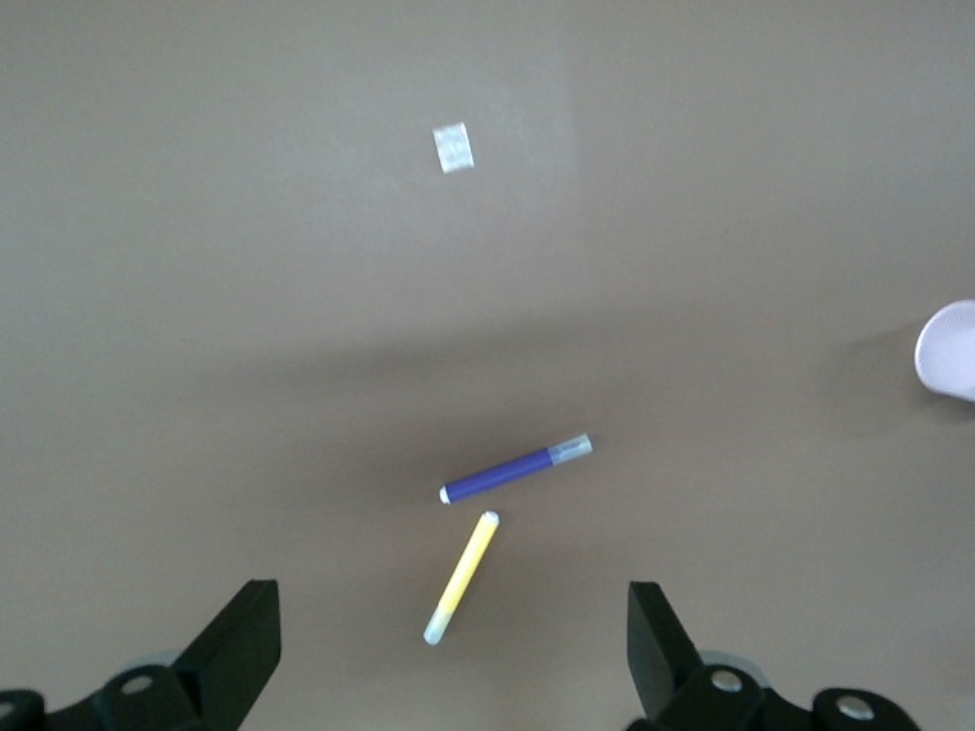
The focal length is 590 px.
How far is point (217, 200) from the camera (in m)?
0.430
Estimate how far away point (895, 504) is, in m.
0.542
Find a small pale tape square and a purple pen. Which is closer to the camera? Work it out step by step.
Small pale tape square: pixel (451, 140), depth: about 43.6 cm
Purple pen: pixel (576, 448), depth: about 49.6 cm
Depths: 43.6 < 49.6
Closer to the camera: small pale tape square
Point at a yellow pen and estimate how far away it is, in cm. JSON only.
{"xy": [489, 521], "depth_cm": 49.7}
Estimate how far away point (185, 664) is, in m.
0.115
